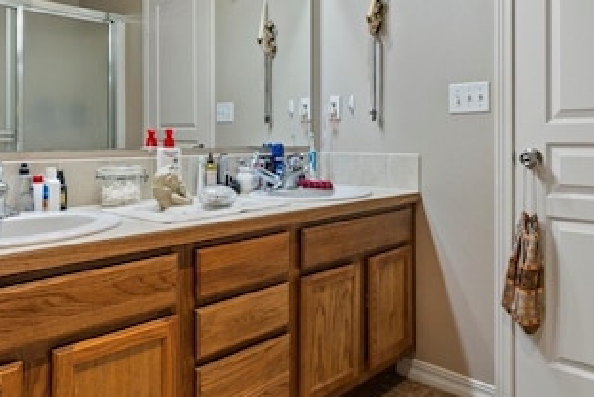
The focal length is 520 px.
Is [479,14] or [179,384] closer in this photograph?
[179,384]

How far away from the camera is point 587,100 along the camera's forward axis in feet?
5.22

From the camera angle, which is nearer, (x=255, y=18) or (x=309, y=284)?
(x=309, y=284)

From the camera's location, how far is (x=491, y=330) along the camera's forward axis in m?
1.92

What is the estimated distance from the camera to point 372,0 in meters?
2.11

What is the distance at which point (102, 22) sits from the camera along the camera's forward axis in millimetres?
1709

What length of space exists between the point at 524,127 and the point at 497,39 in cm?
33

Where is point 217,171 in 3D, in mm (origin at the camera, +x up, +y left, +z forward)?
(110, 300, 2012)

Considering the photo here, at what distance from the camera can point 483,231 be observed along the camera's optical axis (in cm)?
189

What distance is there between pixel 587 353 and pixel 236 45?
1696 mm

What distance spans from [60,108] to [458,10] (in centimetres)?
143

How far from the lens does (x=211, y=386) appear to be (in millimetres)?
1407

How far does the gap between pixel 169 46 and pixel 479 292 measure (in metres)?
1.45

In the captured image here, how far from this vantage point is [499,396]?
75.2 inches

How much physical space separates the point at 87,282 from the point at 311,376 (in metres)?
0.83

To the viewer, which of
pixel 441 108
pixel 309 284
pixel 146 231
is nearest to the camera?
pixel 146 231

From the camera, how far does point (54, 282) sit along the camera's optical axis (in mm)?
1101

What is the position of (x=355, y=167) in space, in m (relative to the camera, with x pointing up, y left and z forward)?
(0.14, -0.26, 2.26)

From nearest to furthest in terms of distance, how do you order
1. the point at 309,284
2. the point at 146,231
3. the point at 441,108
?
1. the point at 146,231
2. the point at 309,284
3. the point at 441,108

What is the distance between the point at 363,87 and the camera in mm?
2197

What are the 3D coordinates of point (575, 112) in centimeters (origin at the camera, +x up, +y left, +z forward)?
(28, -90, 162)

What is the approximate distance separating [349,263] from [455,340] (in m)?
0.57
